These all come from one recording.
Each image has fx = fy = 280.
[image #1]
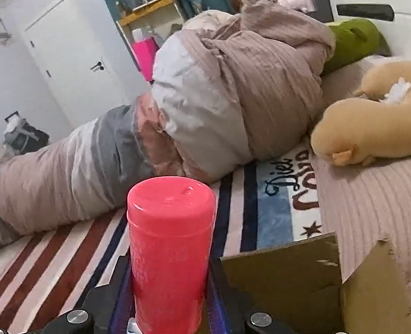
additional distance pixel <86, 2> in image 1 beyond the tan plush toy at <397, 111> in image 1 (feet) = 7.7
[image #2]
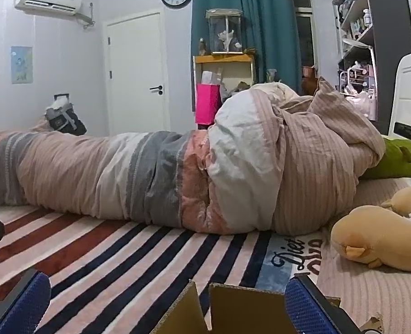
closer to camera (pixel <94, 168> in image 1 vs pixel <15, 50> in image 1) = pixel <94, 168> in image 1
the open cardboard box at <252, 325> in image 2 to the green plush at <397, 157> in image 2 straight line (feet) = 2.4
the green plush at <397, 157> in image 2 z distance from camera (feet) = 2.3
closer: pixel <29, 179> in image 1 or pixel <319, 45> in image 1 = pixel <319, 45> in image 1
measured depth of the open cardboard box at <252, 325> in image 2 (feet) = 0.8
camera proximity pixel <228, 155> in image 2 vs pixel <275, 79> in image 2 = pixel <228, 155> in image 2
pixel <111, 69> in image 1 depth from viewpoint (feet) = 10.4
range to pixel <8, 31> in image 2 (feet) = 6.9
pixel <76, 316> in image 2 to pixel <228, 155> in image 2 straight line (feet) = 1.6
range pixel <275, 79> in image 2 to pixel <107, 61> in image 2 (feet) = 7.5
